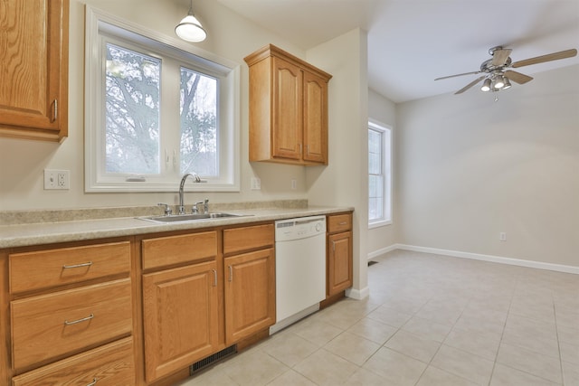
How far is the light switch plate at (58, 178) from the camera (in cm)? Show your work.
Opposite edges: (43, 179), (70, 179)
True span: about 15.1 cm
Apparent span = 70 - 43 = 27 px
Focal length: about 270 px
Depth = focal length * true span / apparent span = 270 * 15.1 / 27 = 151.0 cm
